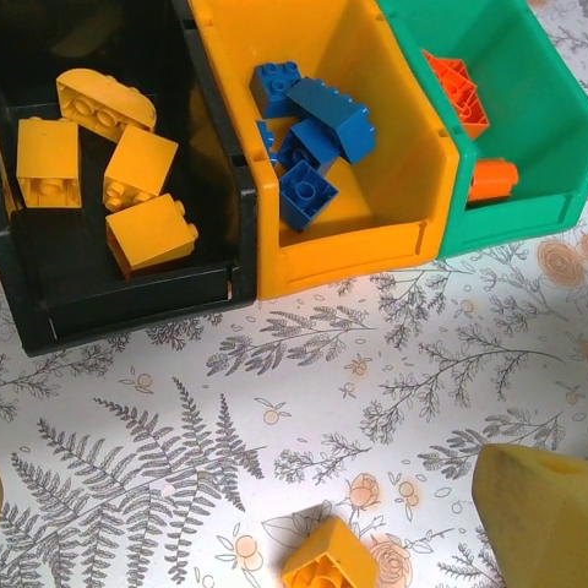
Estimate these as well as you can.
Q1. What's the distance between the gripper's fingertips and the black bin at pixel (125, 306)?
A1. 153 mm

Q2. Tell me which is closer to the gripper: the yellow bin at pixel (358, 251) or the yellow-orange brick at pixel (327, 561).
A2. the yellow-orange brick

Q3. In the photo, does the green bin at pixel (518, 213) appear to the left of the hand?
A3. no

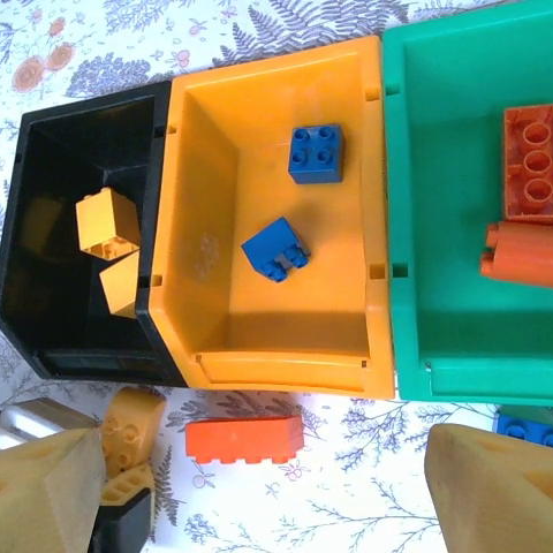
Q4. What's the distance between the gripper's fingertips and the green bin at pixel (440, 230)?
A4. 211 mm

Q5. Tell me which is closer to the gripper: the held yellow lego at pixel (133, 426) or the yellow-orange bin at pixel (279, 369).
A5. the yellow-orange bin

Q6. In the photo, does the blue brick appear to the left of the hand?
A6. no

